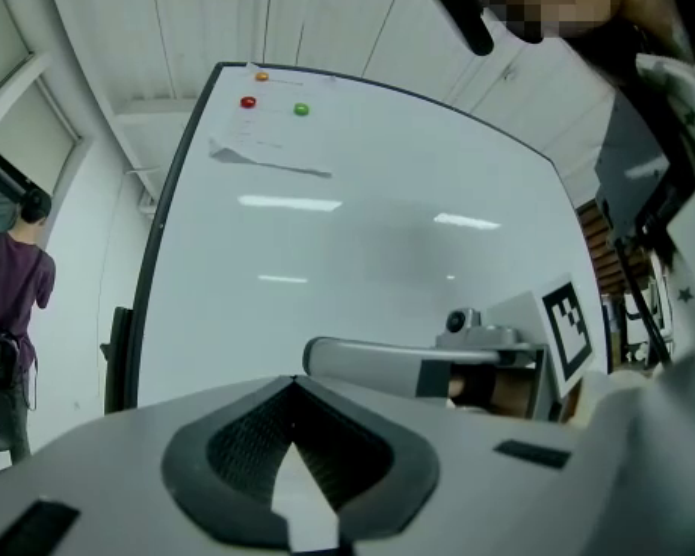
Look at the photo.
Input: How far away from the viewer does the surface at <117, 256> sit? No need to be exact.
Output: Its depth is about 1507 mm.
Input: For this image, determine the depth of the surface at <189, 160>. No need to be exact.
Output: 260 mm or so.
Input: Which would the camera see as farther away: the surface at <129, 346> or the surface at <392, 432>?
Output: It would be the surface at <129, 346>.
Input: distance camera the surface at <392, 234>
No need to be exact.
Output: About 340 mm.
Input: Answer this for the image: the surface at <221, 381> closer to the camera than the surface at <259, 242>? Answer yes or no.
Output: yes
